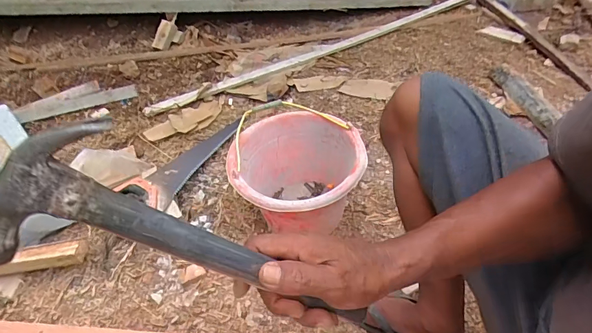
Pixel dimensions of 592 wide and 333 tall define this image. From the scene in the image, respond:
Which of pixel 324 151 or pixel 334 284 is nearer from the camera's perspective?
pixel 334 284

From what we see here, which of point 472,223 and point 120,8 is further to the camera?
point 120,8

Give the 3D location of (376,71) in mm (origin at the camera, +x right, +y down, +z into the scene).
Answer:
(310, -366, 1506)

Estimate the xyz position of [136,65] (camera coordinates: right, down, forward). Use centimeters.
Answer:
(-72.0, -45.6, 177.4)

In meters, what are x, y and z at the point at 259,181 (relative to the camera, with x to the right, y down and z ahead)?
(-0.094, 0.040, 1.020)

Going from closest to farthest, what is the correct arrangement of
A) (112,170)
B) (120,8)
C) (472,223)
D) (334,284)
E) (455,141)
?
(334,284) → (472,223) → (455,141) → (112,170) → (120,8)

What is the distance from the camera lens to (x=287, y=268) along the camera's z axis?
30.1cm

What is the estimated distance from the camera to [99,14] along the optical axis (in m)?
2.02

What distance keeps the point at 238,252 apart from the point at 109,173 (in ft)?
3.18

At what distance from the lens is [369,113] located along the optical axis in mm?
1288

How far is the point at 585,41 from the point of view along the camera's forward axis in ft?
4.79

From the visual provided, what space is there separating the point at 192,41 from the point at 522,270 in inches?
72.03

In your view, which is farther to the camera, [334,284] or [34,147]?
[334,284]

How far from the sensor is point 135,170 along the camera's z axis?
116.8cm

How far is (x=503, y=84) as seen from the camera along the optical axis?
1.28 metres

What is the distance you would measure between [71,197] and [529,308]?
43.8 centimetres

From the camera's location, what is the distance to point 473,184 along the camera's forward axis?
0.48 meters

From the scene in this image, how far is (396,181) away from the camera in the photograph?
0.57 m

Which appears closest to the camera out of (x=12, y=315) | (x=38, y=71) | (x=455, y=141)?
(x=455, y=141)

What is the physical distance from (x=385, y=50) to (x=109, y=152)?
3.641ft

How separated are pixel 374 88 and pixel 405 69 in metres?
0.17

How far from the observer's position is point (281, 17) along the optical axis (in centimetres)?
194.6

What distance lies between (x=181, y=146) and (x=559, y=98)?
1.22 meters
